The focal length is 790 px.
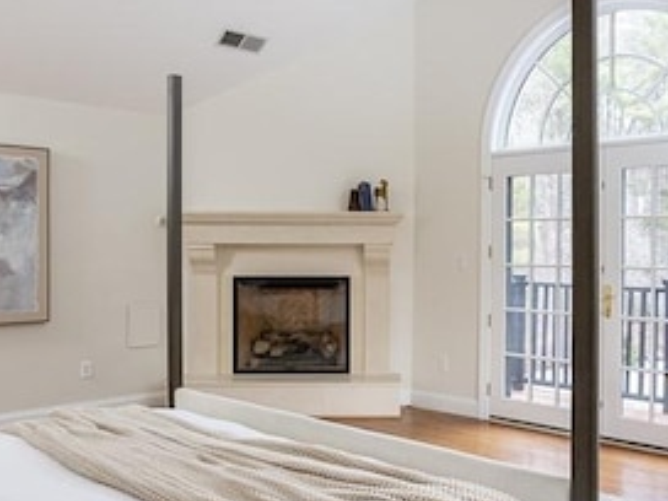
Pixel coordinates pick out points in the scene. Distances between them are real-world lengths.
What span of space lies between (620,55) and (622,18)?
9.1 inches

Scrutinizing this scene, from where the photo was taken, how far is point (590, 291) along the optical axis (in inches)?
68.2

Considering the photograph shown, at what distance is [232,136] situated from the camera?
20.6 ft

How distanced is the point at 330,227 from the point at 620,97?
2219mm

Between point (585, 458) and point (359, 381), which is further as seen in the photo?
point (359, 381)

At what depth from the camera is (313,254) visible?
604 cm

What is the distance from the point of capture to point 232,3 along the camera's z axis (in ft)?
17.7

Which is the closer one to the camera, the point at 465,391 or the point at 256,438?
the point at 256,438

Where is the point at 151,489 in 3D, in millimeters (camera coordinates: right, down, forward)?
(-406, 544, 1802)

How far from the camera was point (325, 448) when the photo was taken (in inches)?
83.9

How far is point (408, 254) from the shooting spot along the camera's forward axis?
20.0ft

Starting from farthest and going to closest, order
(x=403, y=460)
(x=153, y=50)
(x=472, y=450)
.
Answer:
(x=153, y=50)
(x=472, y=450)
(x=403, y=460)

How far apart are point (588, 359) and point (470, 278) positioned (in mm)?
3992

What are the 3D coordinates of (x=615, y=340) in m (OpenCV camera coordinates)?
(1.78, 0.56, 4.80)

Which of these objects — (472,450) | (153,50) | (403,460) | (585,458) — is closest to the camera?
(585,458)

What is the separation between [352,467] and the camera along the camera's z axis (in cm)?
185

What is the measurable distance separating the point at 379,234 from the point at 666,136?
217 centimetres

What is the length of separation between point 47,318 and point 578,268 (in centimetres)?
451

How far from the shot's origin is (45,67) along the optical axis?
5.33 meters

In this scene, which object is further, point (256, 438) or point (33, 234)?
point (33, 234)

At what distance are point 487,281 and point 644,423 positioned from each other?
4.95 ft

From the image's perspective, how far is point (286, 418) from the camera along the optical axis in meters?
2.52

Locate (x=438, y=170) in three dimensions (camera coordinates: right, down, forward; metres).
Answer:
(0.80, -0.58, 5.95)
